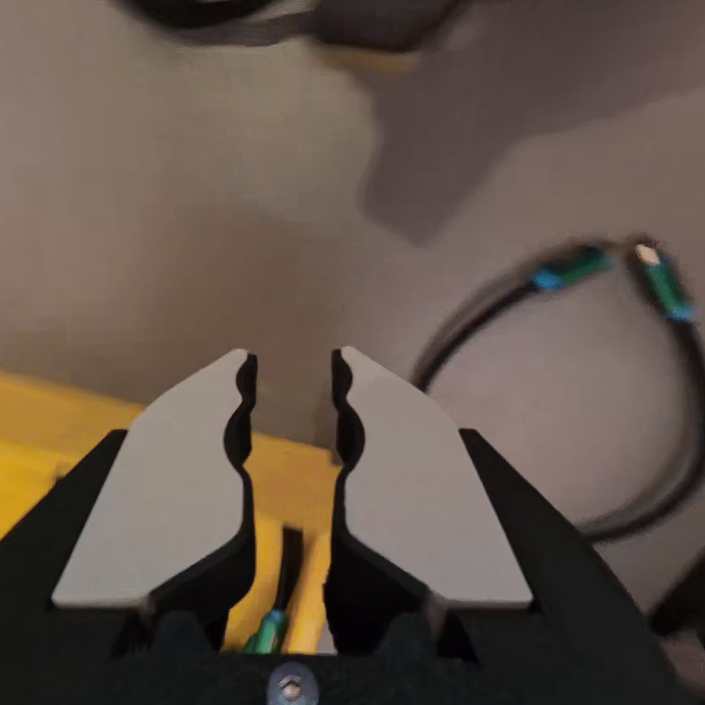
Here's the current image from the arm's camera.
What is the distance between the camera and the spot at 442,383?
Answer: Approx. 26.5 centimetres.
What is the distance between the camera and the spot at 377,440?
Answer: Approx. 9.1 centimetres.
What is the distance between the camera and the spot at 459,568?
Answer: Approx. 6.6 centimetres.
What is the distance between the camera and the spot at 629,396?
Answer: Approx. 26.7 centimetres.
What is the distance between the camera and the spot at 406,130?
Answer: Approx. 23.9 centimetres.
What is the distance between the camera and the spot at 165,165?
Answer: Approx. 23.9 centimetres.
